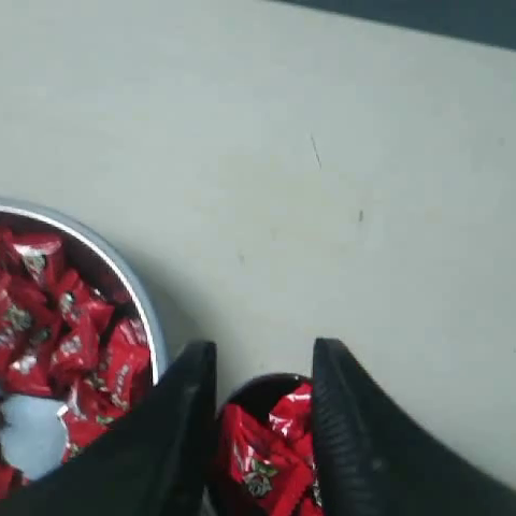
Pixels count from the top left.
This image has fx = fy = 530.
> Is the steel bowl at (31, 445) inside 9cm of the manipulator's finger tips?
No
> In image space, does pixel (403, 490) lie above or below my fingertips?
Below
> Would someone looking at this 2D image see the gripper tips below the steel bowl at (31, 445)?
No
